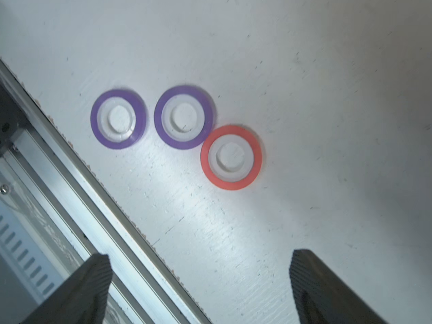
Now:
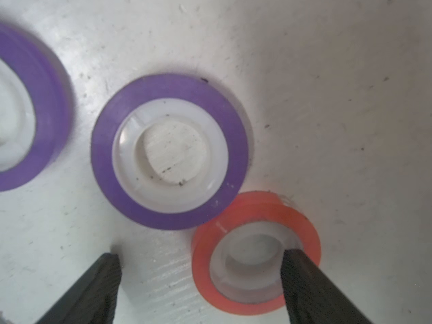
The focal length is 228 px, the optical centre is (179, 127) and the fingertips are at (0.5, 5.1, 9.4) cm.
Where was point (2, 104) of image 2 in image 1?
[125, 116]
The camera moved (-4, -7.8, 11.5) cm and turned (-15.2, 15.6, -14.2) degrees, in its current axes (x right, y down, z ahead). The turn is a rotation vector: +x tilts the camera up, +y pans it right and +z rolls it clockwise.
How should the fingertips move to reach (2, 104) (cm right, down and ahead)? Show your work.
Match in image 1: (125, 116)
Lens distortion: small
Without the rotation = (125, 116) rotated by (15.2, -15.6, 14.2) degrees = (61, 24)
Shift in y = 24 - 104 = -80 px
Pixels from centre = 24 - 127 = -103 px
Depth = (focal length × move down - pixels from centre × move ahead) / shift = (228 × (-7.8) - (-103) × 11.5) / (-80) = (-1778.4 - (-1184.5)) / (-80) = -593.9 / (-80) = 7.4 cm
Right of the camera = (x - centre x) × depth / focal length = (2 - 179) × 7.4 / 228 = -5.7 cm
Down from the camera = (y - centre y) × depth / focal length = (104 - 127) × 7.4 / 228 = -0.7 cm
Offset = (right, down, depth) - fingertips = (-5.7, -0.7, 7.4) - (0.5, 5.1, 9.4) = (-6.2, -5.8, -2.0) cm
Is that point where the fingertips would close? no
